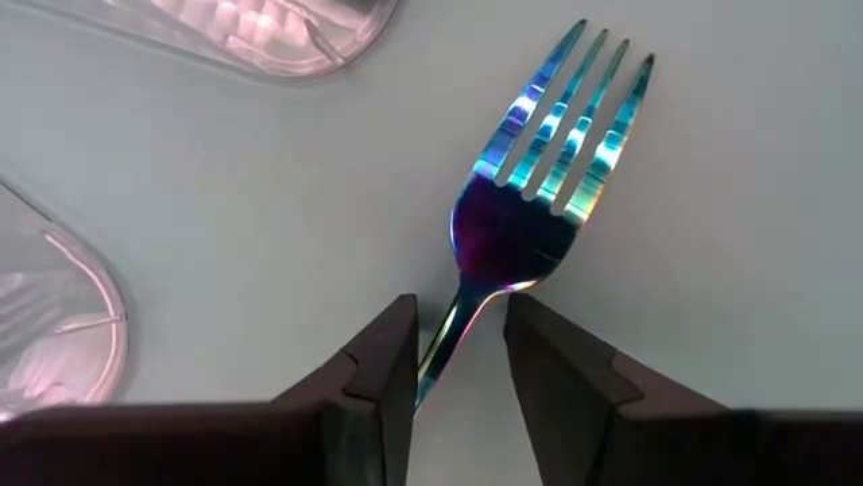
The iridescent fork near 510,238 is the target. How far do I shift sideways and vertically to align? Tell me briefly. 8mm to the right and 22mm up in the gripper frame.
Find the distance between the iridescent fork near 510,238 and the camera. Tell me briefly. Around 99mm.
